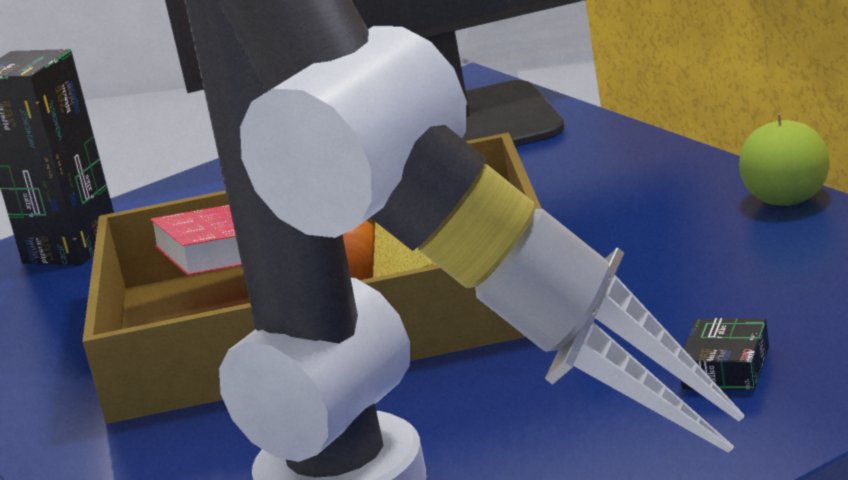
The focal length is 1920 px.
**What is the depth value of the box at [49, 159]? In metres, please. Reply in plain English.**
Somewhere near 1.79m.

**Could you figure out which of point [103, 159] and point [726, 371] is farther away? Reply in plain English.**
Point [103, 159] is deeper.

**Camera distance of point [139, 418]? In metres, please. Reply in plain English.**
Roughly 1.53m.

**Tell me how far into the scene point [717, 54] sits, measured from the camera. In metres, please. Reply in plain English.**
It's 2.06m away.

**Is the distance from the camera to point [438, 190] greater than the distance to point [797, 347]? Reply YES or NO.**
NO

